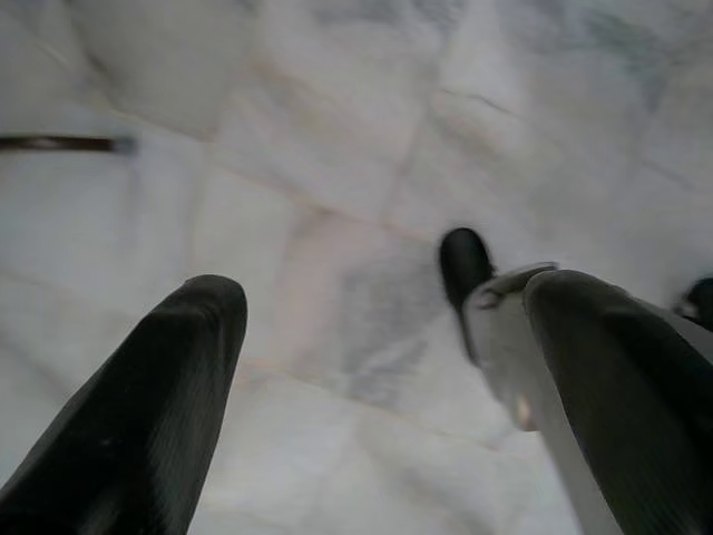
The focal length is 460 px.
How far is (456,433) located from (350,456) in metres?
0.16

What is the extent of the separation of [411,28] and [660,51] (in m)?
0.31

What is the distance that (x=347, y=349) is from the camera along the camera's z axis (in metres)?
0.65

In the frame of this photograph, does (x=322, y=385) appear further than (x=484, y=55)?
Yes

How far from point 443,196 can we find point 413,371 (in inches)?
9.67

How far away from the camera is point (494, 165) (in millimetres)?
603

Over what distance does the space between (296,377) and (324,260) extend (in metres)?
0.18

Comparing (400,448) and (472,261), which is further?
(400,448)

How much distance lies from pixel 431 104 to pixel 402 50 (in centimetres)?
8.1

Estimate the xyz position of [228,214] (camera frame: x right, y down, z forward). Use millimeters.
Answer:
(-188, -77, 646)

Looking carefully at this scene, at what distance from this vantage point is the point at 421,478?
2.145 ft

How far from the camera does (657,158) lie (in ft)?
1.91

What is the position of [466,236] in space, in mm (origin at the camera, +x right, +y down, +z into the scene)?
(140, -43, 605)

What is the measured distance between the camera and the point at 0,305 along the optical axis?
846 millimetres

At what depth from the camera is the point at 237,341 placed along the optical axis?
96 millimetres

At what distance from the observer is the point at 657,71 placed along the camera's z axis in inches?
22.53

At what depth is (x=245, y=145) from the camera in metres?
0.63

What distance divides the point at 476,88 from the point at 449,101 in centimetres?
3.8

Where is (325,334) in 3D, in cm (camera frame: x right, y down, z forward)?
(-5.0, 9.4, 64.7)

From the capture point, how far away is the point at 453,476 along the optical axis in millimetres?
648
